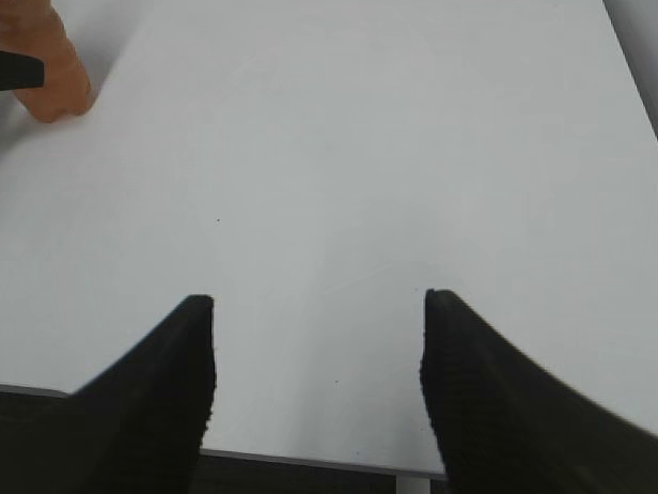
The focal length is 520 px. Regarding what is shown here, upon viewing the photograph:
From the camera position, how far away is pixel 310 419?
12.75 inches

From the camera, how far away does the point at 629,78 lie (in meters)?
0.52

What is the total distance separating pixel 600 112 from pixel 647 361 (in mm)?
244

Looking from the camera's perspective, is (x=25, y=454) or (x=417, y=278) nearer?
(x=25, y=454)

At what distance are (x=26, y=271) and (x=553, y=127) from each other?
0.45 m

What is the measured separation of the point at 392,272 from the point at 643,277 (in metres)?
0.18

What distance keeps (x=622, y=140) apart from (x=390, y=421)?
1.090 feet

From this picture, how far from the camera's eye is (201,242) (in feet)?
1.28

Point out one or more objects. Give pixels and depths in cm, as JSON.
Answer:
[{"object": "bottle", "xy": [47, 73], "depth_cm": 41.5}]

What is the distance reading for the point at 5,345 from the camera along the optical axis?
341mm

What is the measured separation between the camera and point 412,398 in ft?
1.09

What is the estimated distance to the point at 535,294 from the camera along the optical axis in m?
0.38

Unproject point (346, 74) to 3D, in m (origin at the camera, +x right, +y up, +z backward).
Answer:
(0.017, 0.168, -0.504)

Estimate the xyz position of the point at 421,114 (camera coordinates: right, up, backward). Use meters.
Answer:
(0.085, 0.121, -0.476)

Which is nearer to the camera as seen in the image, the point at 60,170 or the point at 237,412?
the point at 237,412

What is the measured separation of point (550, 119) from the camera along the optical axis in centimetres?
47.9

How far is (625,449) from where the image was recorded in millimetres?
65

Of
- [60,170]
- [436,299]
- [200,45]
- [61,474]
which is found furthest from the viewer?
[200,45]
